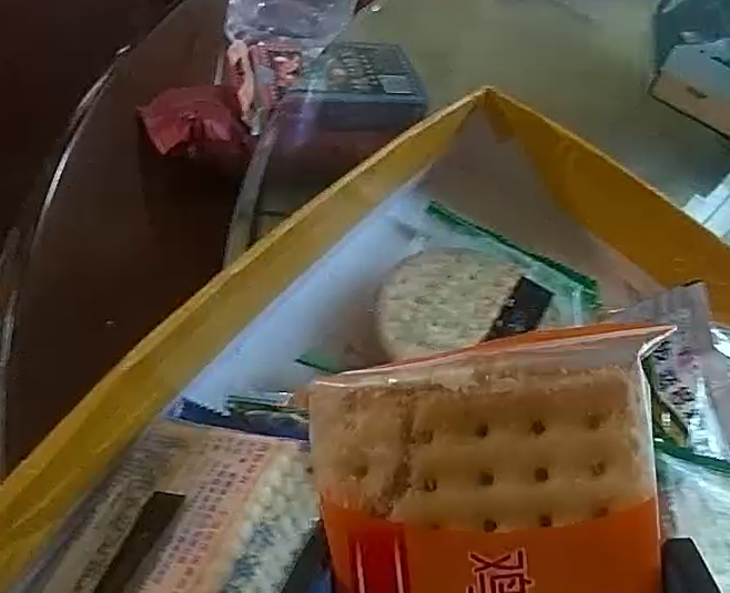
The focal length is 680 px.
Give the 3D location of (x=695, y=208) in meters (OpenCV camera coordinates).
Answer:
(0.190, -0.055, 0.365)

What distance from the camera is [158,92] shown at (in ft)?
1.161

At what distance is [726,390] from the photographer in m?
0.215

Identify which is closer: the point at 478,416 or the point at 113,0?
the point at 478,416

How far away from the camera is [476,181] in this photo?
290mm

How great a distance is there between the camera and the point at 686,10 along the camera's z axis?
17.09 inches

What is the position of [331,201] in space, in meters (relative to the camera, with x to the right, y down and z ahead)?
(-0.011, -0.031, 0.222)

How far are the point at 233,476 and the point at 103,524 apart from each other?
0.038 meters

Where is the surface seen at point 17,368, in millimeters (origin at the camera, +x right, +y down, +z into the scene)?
(-135, 23, 239)

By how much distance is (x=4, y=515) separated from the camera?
13.7cm

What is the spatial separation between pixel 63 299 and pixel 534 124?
8.22 inches

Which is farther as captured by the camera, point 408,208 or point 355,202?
point 408,208

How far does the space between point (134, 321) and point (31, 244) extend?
0.067 metres

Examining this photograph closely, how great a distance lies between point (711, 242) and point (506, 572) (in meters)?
0.222

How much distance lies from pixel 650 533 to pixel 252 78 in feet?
0.983

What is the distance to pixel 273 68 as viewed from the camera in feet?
1.131

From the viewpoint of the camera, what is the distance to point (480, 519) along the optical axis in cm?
9.9

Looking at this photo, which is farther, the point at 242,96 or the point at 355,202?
the point at 242,96

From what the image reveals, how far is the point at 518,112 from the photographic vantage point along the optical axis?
28.4 centimetres

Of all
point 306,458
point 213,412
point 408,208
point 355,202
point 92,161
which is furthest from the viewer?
point 92,161

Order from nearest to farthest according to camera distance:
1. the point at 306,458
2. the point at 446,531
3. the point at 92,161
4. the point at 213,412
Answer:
the point at 446,531 < the point at 306,458 < the point at 213,412 < the point at 92,161

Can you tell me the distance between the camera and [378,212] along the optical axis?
26.5cm

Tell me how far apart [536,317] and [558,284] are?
2.3 cm
